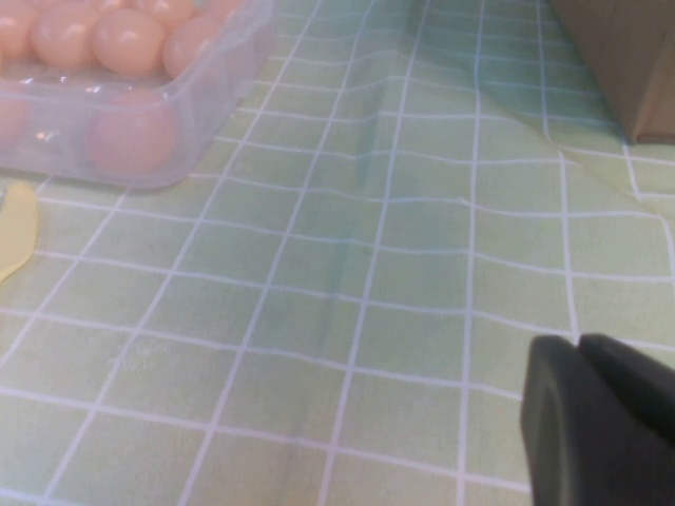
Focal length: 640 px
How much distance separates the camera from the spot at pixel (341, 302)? The spot at pixel (341, 302) sits 29.2 cm from the camera.
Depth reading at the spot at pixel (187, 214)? The spot at pixel (187, 214) has a depth from the camera of 33.9 cm.
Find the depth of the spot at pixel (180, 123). Seen from the camera, the spot at pixel (180, 123) lies at a depth of 33.9 cm.
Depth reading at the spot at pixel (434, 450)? The spot at pixel (434, 450) is at a depth of 23.3 cm.
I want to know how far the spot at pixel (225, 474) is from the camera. The spot at pixel (225, 474) appears at a camera distance of 22.9 cm.
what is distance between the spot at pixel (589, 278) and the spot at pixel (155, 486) The actual distance between the spot at pixel (589, 278) and the spot at pixel (155, 486) is close to 20.6 cm.
